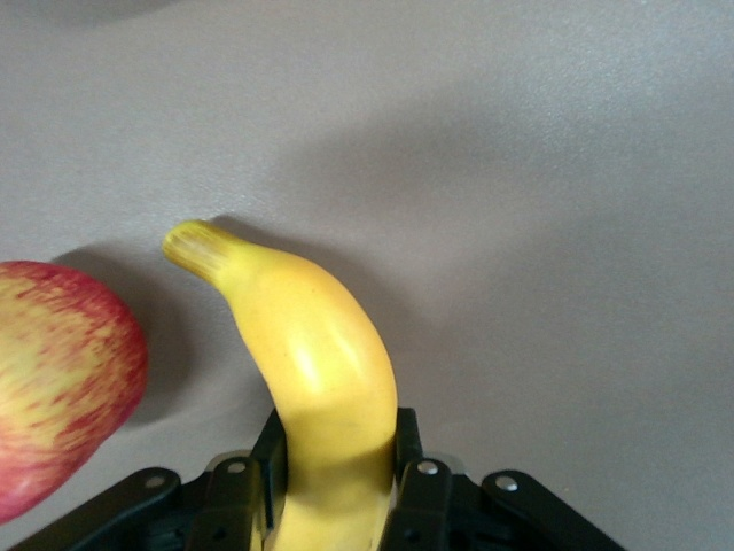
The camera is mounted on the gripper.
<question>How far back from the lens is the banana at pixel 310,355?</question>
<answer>0.129 meters</answer>
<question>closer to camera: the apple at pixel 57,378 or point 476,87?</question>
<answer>the apple at pixel 57,378</answer>
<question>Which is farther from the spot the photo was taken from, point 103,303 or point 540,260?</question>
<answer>point 540,260</answer>
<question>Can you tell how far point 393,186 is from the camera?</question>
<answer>0.163 meters</answer>
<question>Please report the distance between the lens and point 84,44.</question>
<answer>0.152 meters</answer>
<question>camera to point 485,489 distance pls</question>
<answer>0.109 meters</answer>
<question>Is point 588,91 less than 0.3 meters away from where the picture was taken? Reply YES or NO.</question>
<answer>YES</answer>
